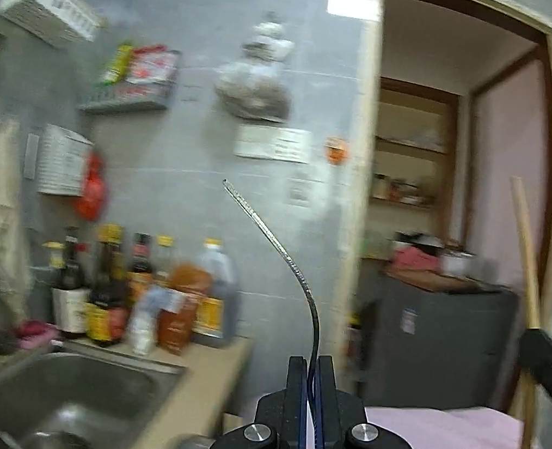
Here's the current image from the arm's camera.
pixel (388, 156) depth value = 214.2 centimeters
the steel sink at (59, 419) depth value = 51.1 centimeters
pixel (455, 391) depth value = 114.8 centimeters
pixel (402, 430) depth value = 43.3 centimeters
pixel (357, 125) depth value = 82.1 centimeters
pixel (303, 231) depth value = 82.8 centimeters
